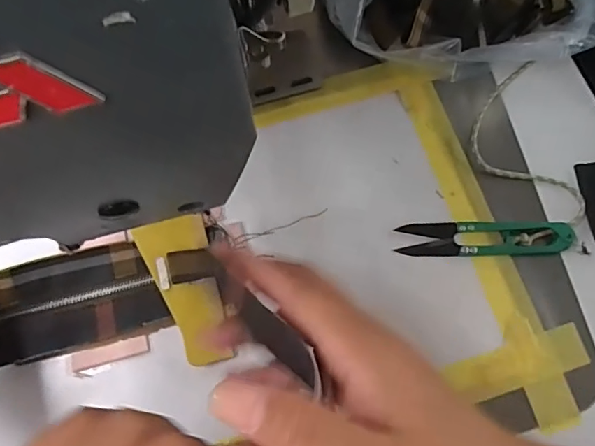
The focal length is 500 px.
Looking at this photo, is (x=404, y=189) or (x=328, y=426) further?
(x=404, y=189)

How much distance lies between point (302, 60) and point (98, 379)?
0.24 m

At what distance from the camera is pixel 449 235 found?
1.015 feet

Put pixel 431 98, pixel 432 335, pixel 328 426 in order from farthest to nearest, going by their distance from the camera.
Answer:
1. pixel 431 98
2. pixel 432 335
3. pixel 328 426

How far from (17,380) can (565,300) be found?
1.065 ft

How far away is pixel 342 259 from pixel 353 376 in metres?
0.14

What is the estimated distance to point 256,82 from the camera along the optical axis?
0.33 m

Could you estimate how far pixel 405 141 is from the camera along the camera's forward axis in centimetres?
33.4

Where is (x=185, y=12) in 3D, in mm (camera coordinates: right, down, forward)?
(-24, -45, 108)

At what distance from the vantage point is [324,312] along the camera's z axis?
0.632 ft

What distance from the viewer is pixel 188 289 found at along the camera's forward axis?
29.7 cm

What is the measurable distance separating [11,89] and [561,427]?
0.30m

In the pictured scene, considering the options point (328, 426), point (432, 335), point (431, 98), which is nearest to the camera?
point (328, 426)

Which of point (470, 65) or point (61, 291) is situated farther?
point (470, 65)

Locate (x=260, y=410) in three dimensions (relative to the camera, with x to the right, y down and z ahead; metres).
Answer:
(-0.012, 0.062, 0.166)

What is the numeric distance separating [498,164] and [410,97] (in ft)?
0.25

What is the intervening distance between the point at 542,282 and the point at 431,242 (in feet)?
0.23

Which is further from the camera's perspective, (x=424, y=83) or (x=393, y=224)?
(x=424, y=83)

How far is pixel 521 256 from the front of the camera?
0.30 meters

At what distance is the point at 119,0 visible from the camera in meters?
0.10

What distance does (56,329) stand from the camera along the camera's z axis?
300 millimetres

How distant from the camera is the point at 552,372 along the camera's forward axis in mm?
283

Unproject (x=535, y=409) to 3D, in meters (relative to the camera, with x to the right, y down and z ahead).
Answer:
(0.133, 0.104, 0.277)
